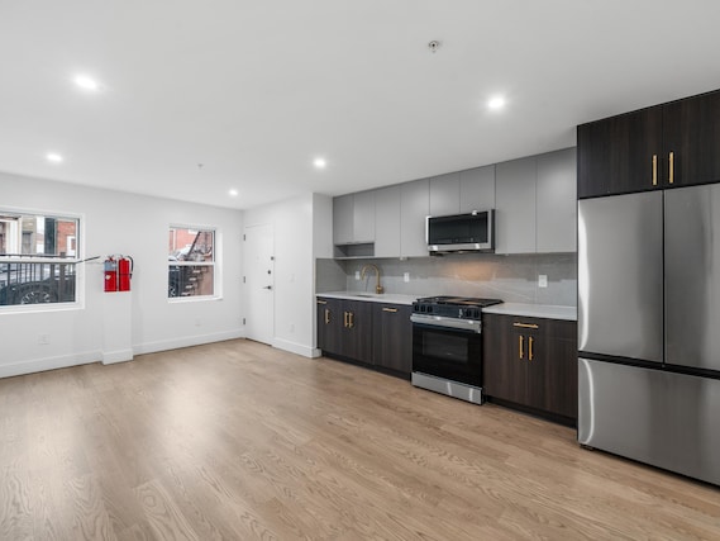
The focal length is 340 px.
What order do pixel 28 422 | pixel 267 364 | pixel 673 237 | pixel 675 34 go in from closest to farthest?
pixel 675 34 → pixel 673 237 → pixel 28 422 → pixel 267 364

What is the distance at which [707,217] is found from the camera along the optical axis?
2002 millimetres

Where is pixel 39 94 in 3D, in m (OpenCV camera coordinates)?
(-2.09, -1.16, 2.32)

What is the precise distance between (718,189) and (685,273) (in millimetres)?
542

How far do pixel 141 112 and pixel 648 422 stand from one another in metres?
4.19

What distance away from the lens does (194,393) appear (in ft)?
12.1

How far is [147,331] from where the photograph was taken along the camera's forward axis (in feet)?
17.6

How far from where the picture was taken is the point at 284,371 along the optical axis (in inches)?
173

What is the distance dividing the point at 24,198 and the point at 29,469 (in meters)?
3.63

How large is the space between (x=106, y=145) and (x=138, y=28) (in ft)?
6.57

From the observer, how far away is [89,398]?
3.58m

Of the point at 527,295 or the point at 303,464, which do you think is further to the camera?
the point at 527,295

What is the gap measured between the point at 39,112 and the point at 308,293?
130 inches

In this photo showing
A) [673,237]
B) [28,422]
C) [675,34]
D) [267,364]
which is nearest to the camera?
[675,34]

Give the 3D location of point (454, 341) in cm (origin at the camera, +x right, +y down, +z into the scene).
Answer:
(100, 74, 345)

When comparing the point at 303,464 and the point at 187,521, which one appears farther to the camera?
the point at 303,464

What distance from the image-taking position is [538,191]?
10.6ft

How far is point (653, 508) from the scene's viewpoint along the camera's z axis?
182 cm

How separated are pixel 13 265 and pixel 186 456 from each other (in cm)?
400

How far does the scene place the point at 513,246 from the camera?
340 centimetres

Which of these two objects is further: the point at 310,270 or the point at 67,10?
the point at 310,270

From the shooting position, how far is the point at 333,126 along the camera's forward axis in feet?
8.99

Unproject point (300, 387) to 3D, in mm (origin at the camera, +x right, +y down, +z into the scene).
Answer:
(-656, 1315, 3831)
